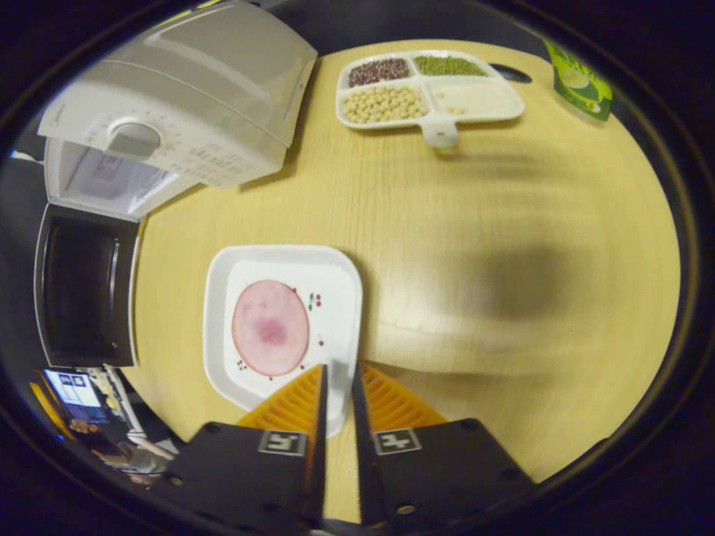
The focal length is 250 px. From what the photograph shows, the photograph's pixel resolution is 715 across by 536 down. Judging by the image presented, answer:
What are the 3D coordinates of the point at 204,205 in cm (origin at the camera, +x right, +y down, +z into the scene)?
(-18.3, -8.8, 23.6)

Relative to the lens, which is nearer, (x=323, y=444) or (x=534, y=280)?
(x=323, y=444)

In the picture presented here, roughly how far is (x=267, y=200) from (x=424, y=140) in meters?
0.14

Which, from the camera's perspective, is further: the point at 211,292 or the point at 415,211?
the point at 211,292

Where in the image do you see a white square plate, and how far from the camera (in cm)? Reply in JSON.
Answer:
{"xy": [339, 284], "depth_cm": 15.3}

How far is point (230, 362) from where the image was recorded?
17.8cm

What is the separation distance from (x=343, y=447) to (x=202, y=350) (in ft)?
0.63

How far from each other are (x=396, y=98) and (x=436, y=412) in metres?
0.23

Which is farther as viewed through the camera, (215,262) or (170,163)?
(215,262)

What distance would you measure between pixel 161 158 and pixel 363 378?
0.716ft

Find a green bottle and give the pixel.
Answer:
(579, 78)

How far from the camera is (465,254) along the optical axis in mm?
130

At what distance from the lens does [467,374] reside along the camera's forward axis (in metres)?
0.12

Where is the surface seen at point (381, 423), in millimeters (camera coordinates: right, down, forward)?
(12, 69, 75)

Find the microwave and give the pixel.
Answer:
(188, 96)

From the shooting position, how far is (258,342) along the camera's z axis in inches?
6.51

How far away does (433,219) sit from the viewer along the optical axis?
0.457ft

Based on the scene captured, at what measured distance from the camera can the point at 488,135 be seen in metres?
0.13

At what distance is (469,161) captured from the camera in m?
0.13

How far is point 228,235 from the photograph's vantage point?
20.9cm
